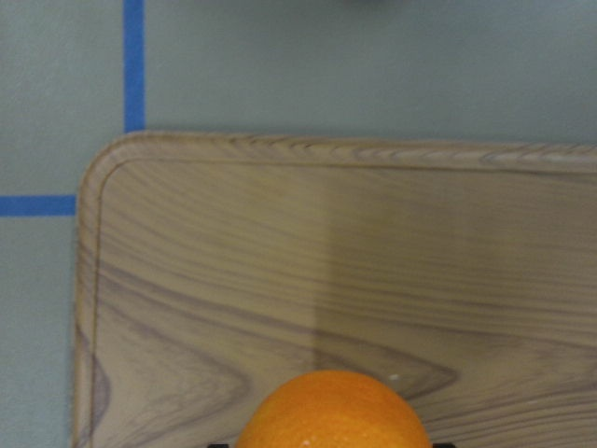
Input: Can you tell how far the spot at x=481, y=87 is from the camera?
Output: 8.3 inches
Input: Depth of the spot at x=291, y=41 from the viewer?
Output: 8.3 inches
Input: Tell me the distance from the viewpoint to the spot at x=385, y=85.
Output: 8.3 inches
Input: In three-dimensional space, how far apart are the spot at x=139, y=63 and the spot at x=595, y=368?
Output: 10.2 inches
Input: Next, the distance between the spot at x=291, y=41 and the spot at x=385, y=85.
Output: 2.0 inches
